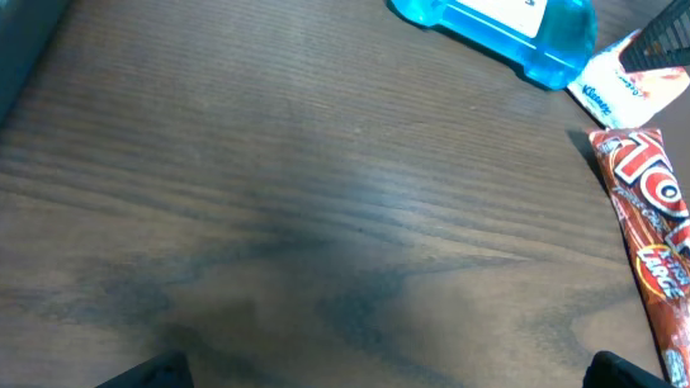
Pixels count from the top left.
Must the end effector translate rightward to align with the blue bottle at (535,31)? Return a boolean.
True
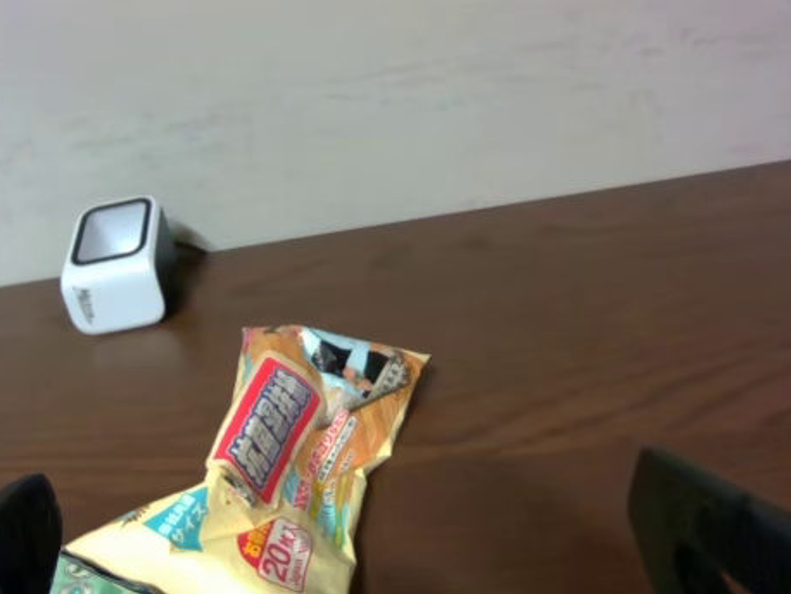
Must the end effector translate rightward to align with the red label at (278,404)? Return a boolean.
False
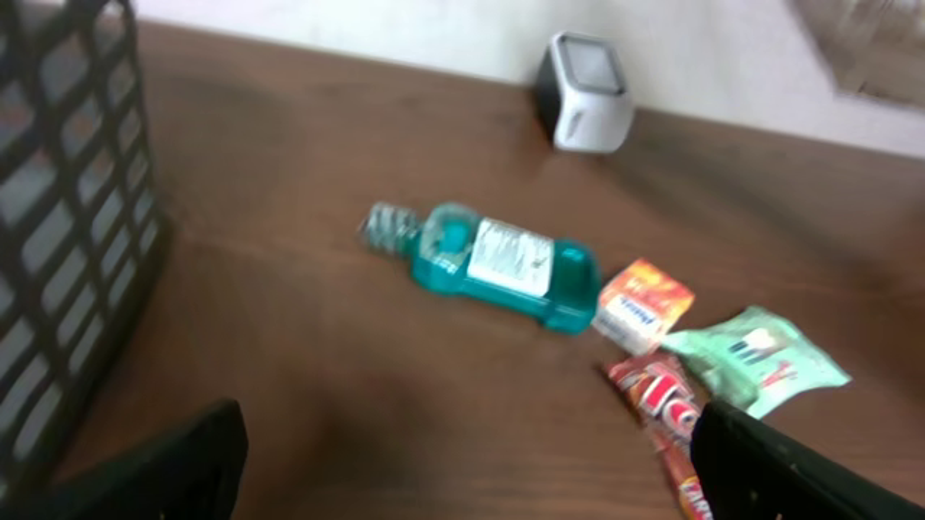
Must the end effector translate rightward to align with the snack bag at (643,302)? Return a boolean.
True
